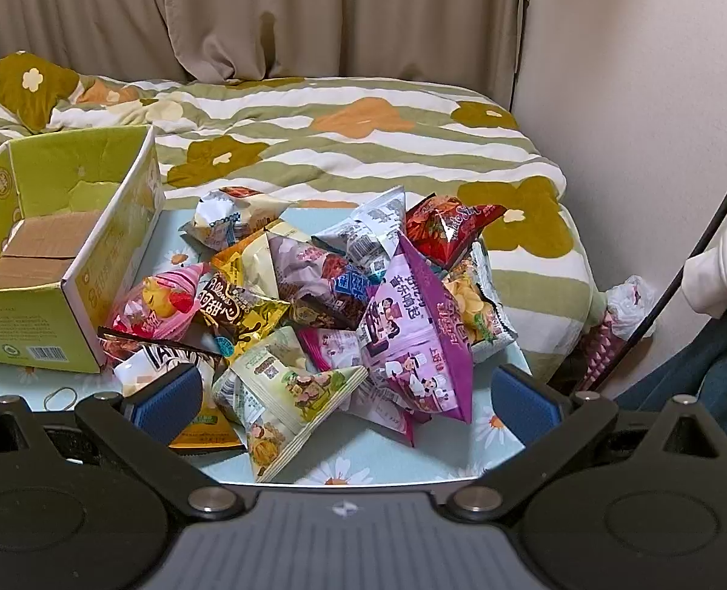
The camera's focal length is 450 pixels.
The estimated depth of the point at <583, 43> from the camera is 100.5 centimeters.
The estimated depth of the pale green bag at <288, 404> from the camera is 32.2 centimeters.
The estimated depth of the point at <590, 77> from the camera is 101.4 centimeters.
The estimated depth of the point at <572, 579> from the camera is 4.1 centimeters.
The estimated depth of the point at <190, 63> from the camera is 127.3 centimeters.
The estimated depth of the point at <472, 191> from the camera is 96.8 centimeters.
